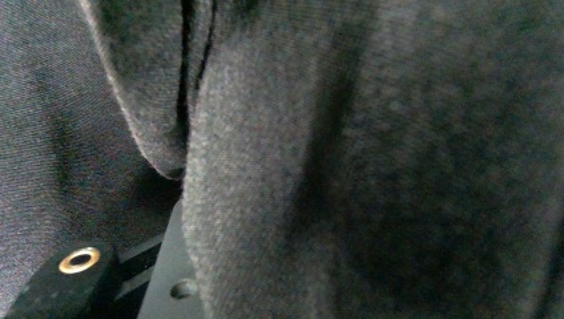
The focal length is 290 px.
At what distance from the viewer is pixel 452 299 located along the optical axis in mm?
45

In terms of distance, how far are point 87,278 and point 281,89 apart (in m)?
0.06

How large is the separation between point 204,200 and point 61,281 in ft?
0.12

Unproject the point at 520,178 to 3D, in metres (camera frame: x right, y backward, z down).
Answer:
(0.035, -0.042, 0.003)

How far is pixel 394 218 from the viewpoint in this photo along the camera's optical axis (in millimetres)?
44

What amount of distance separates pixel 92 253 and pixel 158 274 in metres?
0.02

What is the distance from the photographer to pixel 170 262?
6.6 cm

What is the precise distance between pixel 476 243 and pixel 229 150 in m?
0.04

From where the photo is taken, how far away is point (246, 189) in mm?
52

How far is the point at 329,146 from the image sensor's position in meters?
0.05

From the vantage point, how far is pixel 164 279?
6.2 cm

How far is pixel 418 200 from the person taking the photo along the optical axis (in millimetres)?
43

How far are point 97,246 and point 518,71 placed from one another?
88 millimetres

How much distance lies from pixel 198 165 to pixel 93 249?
0.116 feet

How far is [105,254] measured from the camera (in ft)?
0.22

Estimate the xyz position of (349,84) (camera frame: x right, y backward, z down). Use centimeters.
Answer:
(1.0, -4.3, -1.1)

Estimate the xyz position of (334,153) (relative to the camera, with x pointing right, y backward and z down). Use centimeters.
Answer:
(0.9, -4.6, -0.1)

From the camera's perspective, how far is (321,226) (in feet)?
0.16
